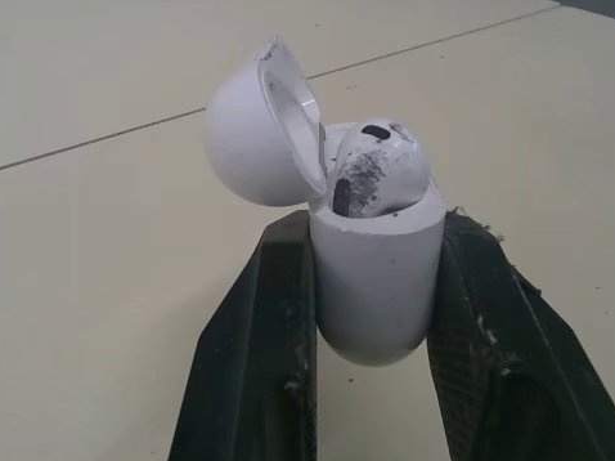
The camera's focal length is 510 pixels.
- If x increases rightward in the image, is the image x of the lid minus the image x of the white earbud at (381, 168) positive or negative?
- negative
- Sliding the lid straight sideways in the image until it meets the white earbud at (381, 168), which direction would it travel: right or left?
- right
